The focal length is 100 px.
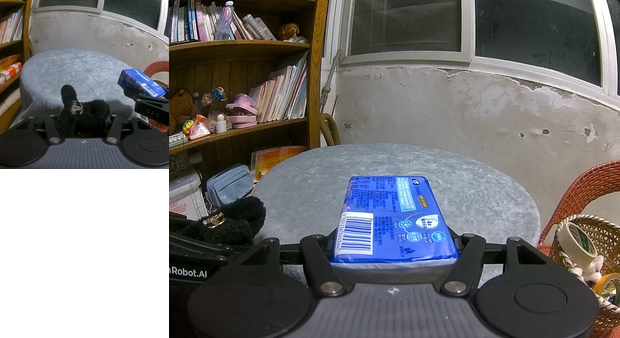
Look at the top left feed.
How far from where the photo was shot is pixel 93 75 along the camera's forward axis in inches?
14.40

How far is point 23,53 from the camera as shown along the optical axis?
2.250 feet

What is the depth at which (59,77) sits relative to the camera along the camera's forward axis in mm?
319

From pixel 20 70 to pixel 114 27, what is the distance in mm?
1027

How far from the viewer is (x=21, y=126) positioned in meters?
0.070

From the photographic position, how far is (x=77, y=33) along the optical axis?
947 mm

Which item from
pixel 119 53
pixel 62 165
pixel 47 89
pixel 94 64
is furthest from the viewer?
pixel 119 53

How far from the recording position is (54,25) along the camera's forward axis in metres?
0.920

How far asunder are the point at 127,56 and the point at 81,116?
107.3 centimetres

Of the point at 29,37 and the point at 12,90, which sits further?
the point at 29,37

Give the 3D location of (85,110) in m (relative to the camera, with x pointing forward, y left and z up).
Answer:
(0.111, -0.001, -0.030)

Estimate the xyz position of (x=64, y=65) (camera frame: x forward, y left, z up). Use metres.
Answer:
(0.411, 0.085, 0.085)

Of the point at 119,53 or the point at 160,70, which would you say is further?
the point at 119,53

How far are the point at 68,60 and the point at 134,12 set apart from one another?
1004 mm

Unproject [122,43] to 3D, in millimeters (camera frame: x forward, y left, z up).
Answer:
(930, -411, 450)

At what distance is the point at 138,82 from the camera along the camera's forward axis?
16.2 centimetres

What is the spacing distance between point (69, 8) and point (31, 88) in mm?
1007

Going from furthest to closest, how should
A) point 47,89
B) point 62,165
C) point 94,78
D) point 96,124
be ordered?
point 94,78 > point 47,89 > point 96,124 > point 62,165

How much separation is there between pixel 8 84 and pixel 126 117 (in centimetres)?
79.4

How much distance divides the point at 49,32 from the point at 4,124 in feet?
3.481

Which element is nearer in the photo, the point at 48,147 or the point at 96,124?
the point at 48,147

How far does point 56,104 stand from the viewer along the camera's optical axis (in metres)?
0.212

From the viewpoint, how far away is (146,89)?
0.146 meters
